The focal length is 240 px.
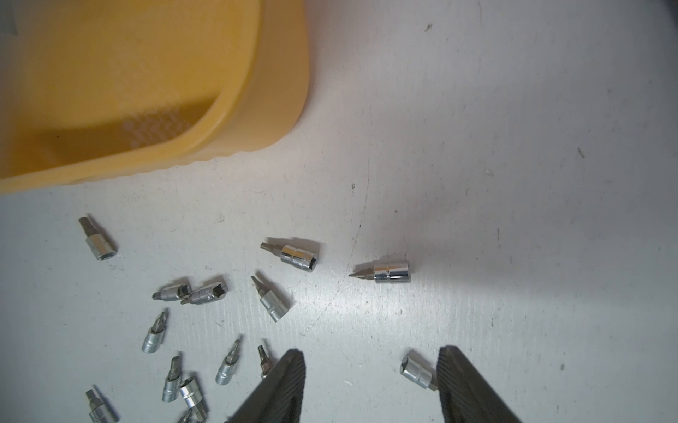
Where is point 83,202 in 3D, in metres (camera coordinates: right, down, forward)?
(-0.200, -0.011, 0.179)

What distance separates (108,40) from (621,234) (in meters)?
0.316

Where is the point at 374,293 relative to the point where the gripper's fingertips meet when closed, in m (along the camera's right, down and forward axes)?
(0.012, -0.007, 0.052)

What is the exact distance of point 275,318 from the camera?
0.156 metres

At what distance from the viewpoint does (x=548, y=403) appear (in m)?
0.136

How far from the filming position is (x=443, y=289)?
5.45 inches

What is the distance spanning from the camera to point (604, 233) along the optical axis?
0.120m

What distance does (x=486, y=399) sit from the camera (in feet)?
0.207

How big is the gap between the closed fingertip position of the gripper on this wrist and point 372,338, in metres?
0.061

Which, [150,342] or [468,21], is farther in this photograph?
[150,342]

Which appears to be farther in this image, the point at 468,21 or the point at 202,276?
the point at 202,276

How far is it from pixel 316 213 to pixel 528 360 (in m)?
0.145

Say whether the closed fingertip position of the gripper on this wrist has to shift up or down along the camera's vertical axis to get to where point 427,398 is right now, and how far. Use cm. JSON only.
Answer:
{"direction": "down", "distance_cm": 5.5}

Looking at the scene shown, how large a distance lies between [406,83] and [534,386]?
17.6 centimetres

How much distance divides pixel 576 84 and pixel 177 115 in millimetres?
223

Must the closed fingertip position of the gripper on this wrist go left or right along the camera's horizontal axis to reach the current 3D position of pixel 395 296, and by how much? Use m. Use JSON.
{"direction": "right", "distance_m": 0.024}

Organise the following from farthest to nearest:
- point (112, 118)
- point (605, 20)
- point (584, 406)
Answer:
point (112, 118) → point (584, 406) → point (605, 20)

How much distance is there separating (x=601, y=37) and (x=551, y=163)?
56 millimetres

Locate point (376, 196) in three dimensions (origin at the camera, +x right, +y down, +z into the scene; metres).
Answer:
(0.017, -0.011, 0.139)

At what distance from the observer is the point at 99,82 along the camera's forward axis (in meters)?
0.160

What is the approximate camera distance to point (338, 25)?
0.424 ft

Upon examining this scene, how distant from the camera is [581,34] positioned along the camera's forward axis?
111mm

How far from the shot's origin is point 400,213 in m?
0.138

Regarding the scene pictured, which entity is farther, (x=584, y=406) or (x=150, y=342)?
(x=150, y=342)

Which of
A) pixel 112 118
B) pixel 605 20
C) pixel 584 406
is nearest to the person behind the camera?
pixel 605 20

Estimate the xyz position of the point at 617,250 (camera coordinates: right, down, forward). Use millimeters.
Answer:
(137, 15, 120)

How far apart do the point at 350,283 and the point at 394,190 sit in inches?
2.37
